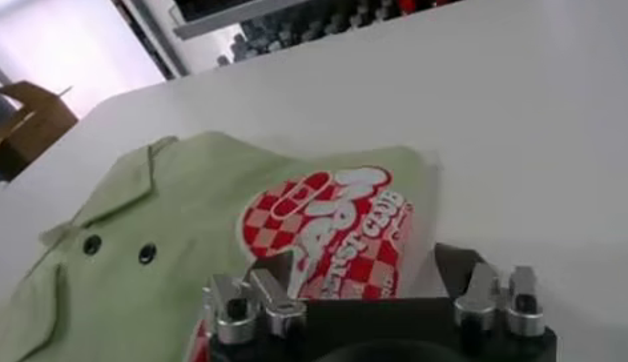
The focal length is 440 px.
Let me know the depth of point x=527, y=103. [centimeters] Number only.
29.9
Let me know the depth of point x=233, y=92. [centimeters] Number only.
54.8
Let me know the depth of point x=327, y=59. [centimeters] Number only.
50.1
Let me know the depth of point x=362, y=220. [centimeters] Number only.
24.9
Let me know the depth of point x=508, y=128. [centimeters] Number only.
29.0
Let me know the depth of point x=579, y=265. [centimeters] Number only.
19.9
